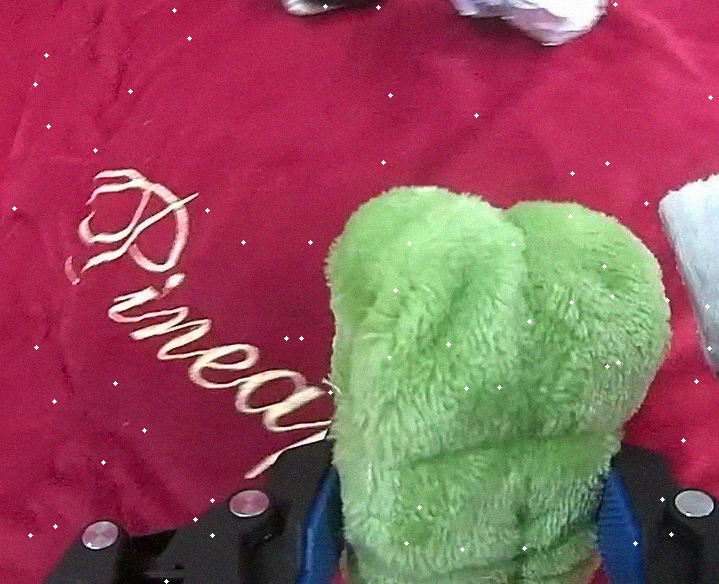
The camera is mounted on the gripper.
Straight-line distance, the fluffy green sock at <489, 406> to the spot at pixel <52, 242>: 28.3 cm.
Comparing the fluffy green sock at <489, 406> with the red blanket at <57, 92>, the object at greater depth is the red blanket.
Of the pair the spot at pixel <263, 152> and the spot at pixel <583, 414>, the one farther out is the spot at pixel <263, 152>.
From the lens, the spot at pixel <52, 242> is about 26.6 cm away.
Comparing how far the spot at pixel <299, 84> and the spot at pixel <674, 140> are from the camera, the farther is the spot at pixel <299, 84>.
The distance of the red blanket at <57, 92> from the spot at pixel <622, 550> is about 41.7 cm.
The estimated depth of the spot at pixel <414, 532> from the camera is 7.4 cm.
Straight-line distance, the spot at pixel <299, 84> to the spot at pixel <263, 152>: 4.3 cm.
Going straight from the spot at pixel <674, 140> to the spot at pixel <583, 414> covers 16.5 cm.
